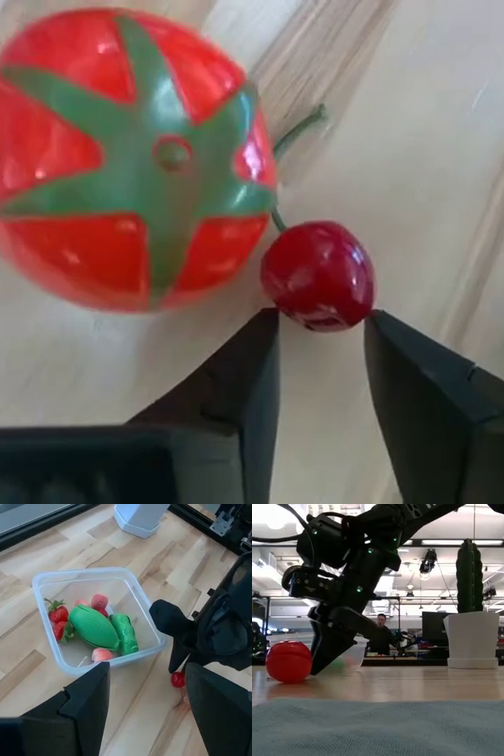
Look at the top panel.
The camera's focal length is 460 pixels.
Ignore everything else; how wide is the small red cherry at (319, 274)? Answer in a sentence.
The real width of the small red cherry at (319, 274) is roughly 2.7cm.
Could you estimate how far the red tomato at (118, 157) is from the camera? Answer in a sentence.
The red tomato at (118, 157) appears at a camera distance of 7.7cm.
Can you estimate how far the red tomato at (118, 157) is from the small red cherry at (319, 274)? Answer in a sentence.
Taking depth into account, the small red cherry at (319, 274) and the red tomato at (118, 157) are 4.8cm apart.
